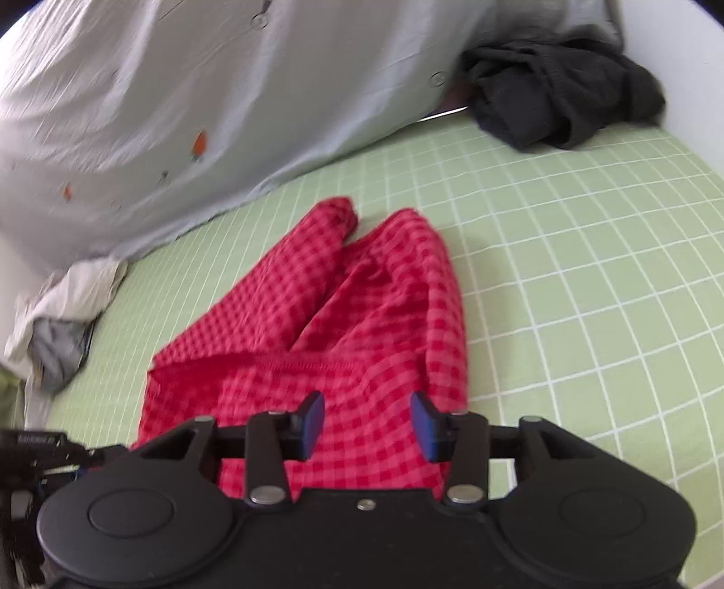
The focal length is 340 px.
Q: I need to know: is point (111, 407) over 9.1 inches from the camera?
A: yes
Q: Measure point (228, 312) to point (410, 533), straight line. Give it in inches.
A: 14.4 inches
Q: Looking at this photo, what's the depth of point (286, 141), in inches?
A: 20.5 inches
Q: Give me the depth of point (410, 533). Give it in inches.
A: 1.8 inches
Q: How far back from point (638, 424) is point (228, 312) along the optical axis, in inches?
A: 8.0 inches
Q: What is the distance between point (638, 424) and point (555, 356), measured point to point, in inches?
A: 3.3 inches
Q: By what amount is point (91, 306) deeper than point (555, 356), in inches?
A: 16.4 inches
